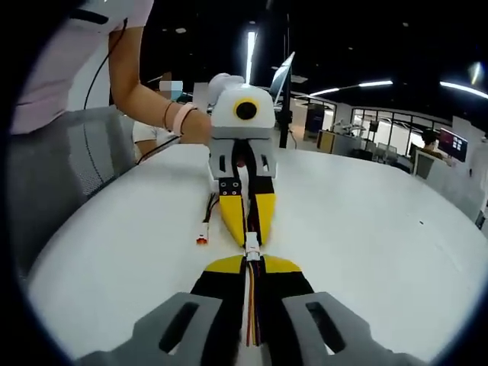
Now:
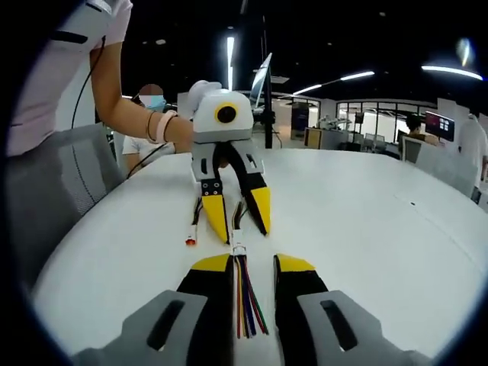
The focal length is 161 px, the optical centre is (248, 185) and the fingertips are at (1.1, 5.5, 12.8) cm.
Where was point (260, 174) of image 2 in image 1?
[271, 178]
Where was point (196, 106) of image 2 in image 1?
[215, 99]
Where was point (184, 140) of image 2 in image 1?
[201, 134]
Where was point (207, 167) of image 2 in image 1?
[226, 165]
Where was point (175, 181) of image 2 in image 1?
[186, 172]
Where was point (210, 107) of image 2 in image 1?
[229, 102]
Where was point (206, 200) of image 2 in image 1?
[223, 200]
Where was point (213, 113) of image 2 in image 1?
[232, 108]
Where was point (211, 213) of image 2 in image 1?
[229, 213]
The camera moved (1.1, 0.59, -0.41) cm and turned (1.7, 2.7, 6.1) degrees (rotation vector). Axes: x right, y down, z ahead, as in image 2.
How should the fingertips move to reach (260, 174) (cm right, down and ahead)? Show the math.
In image 1: (271, 178)
Lens distortion: small
Corrected for the turn = (271, 178) rotated by (-1.7, -2.7, -6.1) degrees = (263, 181)
Parallax in y = 181 − 174 = 7 px, too small to triangulate
Depth ≈ 18.8 cm
Right of the camera = (x − centre x) × depth ÷ focal length = (260 − 248) × 18.8 ÷ 161 = 1.4 cm
Down from the camera = (y − centre y) × depth ÷ focal length = (174 − 185) × 18.8 ÷ 161 = -1.3 cm
From the fingertips = (right, down, depth) − fingertips = (1.4, -1.3, 18.8) − (1.1, 5.5, 12.8) = (0.3, -6.8, 6.0) cm
Between the fingers? no
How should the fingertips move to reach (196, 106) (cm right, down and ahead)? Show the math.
In image 1: (215, 99)
Lens distortion: too large to triangulate
Depth ≈ 18.1 cm
Right of the camera ≈ -6.8 cm
Down from the camera ≈ -10.2 cm
From the fingertips = (right, down, depth) − fingertips = (-6.8, -10.2, 18.1) − (1.1, 5.5, 12.8) = (-7.9, -15.7, 5.3) cm
Between the fingers? no
